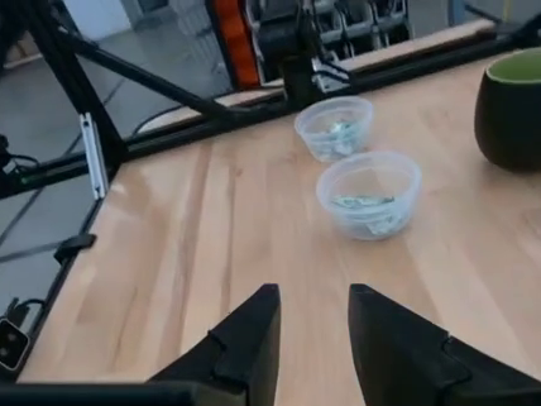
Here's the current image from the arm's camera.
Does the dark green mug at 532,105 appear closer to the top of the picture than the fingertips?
Yes

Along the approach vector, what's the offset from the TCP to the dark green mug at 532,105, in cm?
Approx. 30.1 centimeters

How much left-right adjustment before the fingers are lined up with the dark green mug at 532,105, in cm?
Right: 23.2 centimeters

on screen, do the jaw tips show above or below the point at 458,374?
Above

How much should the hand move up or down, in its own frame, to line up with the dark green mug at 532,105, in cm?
Up: 3.2 centimeters

